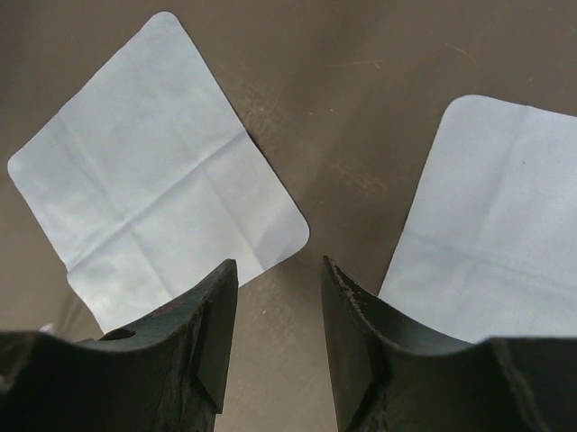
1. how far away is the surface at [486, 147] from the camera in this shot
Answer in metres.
0.141 m
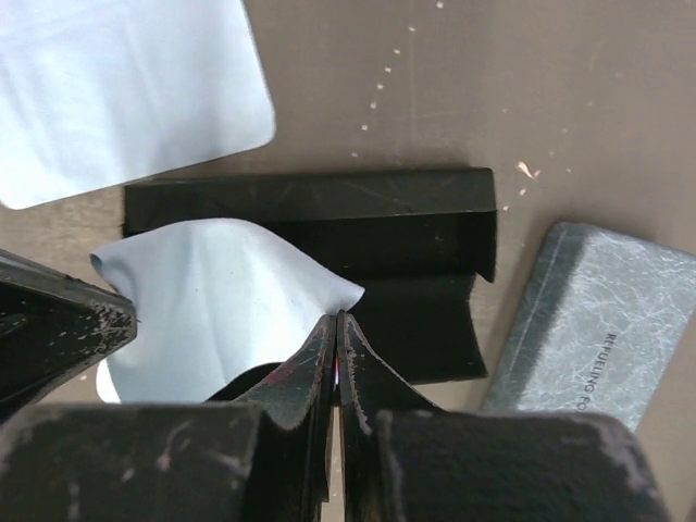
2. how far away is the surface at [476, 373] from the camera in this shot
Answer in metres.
0.205 m
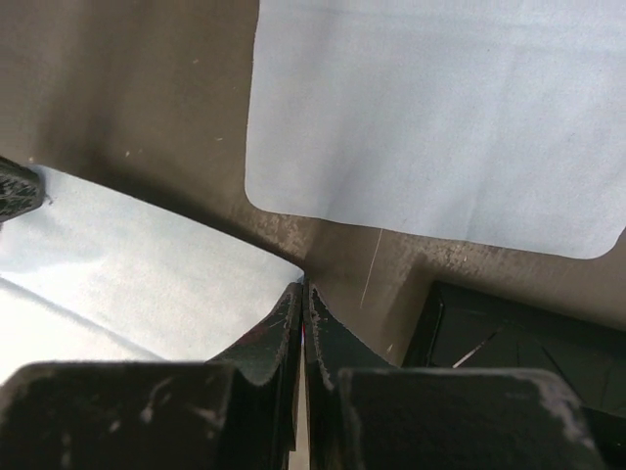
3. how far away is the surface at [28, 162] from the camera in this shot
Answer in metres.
0.159 m
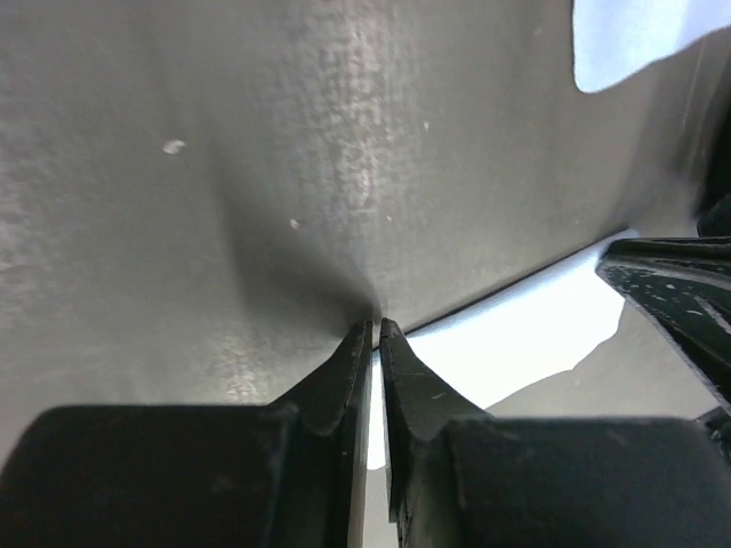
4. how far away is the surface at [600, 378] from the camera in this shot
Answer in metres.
0.253 m
